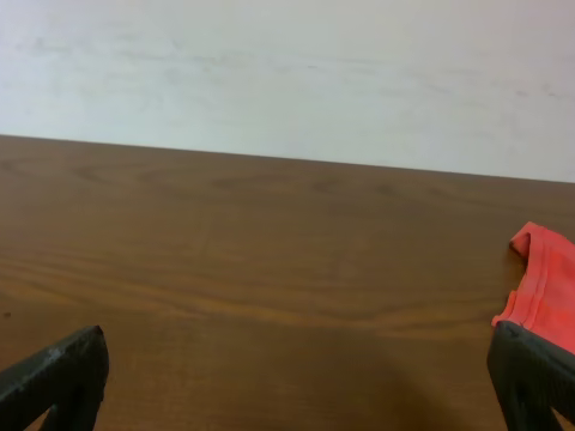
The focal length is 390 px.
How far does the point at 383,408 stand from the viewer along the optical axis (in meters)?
0.26

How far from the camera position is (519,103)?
0.54 metres

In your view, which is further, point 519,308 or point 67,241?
point 67,241

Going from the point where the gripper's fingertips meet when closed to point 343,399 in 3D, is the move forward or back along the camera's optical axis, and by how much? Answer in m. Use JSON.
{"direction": "forward", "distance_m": 0.172}

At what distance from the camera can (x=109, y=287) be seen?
0.35 m

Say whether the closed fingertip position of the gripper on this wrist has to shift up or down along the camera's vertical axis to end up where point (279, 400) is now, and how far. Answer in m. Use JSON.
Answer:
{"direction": "down", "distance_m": 0.091}

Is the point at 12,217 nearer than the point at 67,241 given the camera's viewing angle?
No

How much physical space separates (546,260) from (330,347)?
254mm

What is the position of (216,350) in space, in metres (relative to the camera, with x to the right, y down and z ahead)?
(-0.054, 0.102, 0.296)

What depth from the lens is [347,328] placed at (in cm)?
32.1

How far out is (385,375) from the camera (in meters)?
0.28

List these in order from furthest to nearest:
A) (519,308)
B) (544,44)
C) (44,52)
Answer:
(44,52)
(544,44)
(519,308)

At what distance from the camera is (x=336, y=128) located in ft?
1.91

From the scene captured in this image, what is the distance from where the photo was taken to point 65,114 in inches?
24.40

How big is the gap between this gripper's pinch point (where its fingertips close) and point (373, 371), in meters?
0.22

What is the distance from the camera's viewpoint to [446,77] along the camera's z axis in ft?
1.74

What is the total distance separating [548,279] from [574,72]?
317mm

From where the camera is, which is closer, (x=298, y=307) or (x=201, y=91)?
(x=298, y=307)

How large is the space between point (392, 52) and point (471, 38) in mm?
102

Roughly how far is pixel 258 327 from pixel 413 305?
14.1 centimetres

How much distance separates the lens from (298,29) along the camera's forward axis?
51.8 cm

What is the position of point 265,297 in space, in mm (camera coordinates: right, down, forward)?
(-19, 73, 347)

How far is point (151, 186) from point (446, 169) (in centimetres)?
43.3

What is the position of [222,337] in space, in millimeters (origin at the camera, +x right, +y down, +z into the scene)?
(-51, 96, 308)

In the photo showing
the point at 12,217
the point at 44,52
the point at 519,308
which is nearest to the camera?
the point at 519,308

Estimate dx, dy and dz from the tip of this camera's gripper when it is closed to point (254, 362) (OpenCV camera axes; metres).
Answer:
(-0.026, 0.075, 0.194)

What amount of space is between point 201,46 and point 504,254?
18.55 inches
